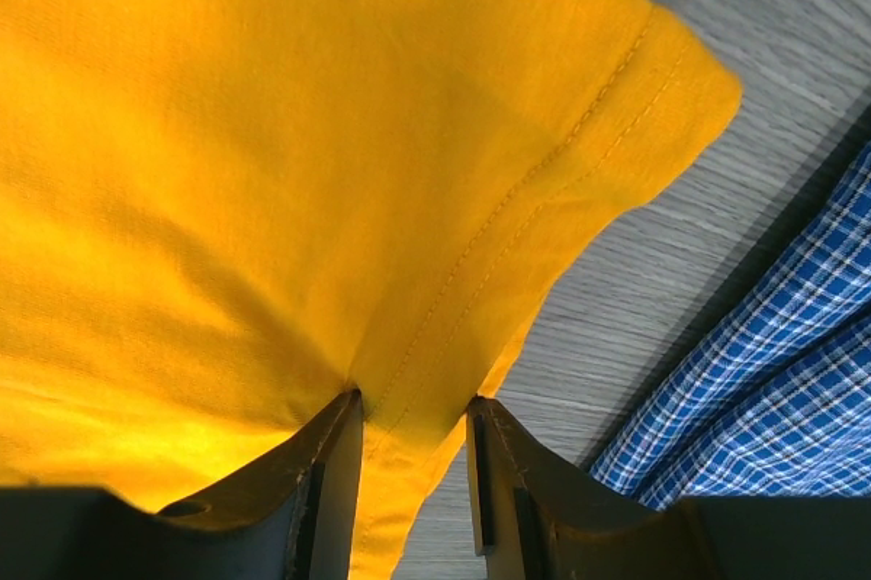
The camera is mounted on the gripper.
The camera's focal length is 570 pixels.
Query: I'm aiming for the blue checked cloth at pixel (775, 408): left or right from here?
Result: Right
